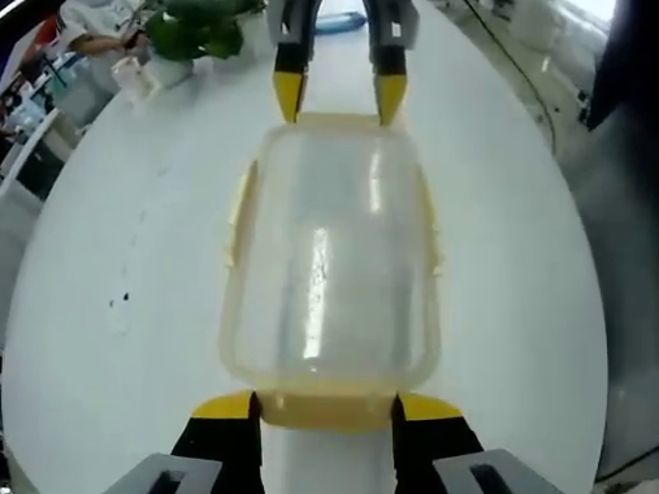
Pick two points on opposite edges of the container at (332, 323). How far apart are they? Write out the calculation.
Real size ≈ 15.7 cm
Edges: (230, 271), (436, 271)
Size in the image = 436 − 230 = 206 px
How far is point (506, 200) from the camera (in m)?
0.263
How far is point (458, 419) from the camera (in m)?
0.076
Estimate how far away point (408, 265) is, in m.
0.198
